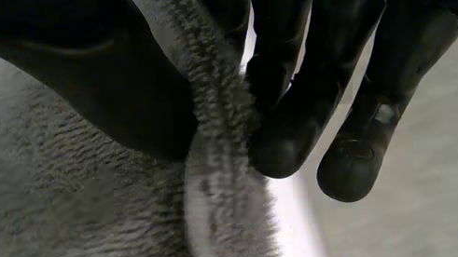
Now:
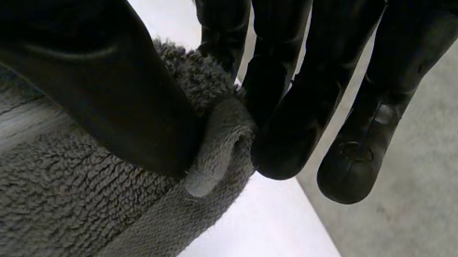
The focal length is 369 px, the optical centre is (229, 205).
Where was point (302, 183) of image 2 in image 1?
out of view
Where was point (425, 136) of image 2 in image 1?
out of view
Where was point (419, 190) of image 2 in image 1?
out of view
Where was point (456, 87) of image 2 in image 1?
out of view
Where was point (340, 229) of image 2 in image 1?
out of view
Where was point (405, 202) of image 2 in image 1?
out of view
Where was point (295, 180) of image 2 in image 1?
out of view
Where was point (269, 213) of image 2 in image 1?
out of view
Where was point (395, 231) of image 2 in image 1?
out of view
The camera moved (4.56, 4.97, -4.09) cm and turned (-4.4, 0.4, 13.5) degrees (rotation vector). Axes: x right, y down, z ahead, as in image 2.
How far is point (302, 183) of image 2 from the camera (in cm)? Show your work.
In image 1: out of view, so can't triangulate
Depth by eye ~ 69.1 cm
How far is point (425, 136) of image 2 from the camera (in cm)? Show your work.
In image 1: out of view, so can't triangulate
Depth by eye ~ 56.3 cm
